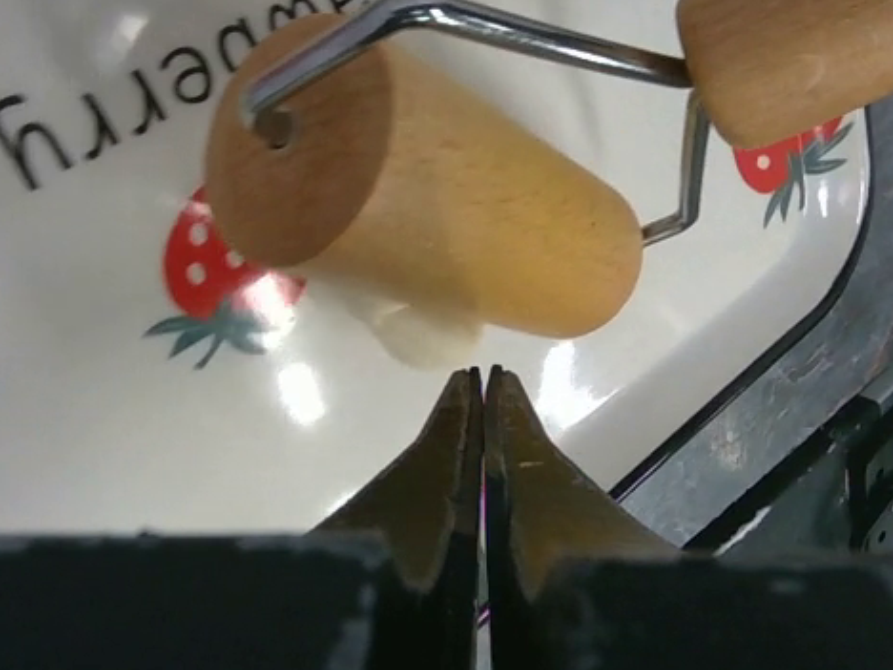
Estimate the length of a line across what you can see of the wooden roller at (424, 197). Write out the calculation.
Physical span: about 3.6 cm
Endpoints: (378, 291), (475, 96)
Apparent span = sqrt((475 - 378)^2 + (291 - 96)^2) = 218 px
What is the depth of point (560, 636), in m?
0.03
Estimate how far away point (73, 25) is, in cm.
14.7
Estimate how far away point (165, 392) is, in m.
0.17
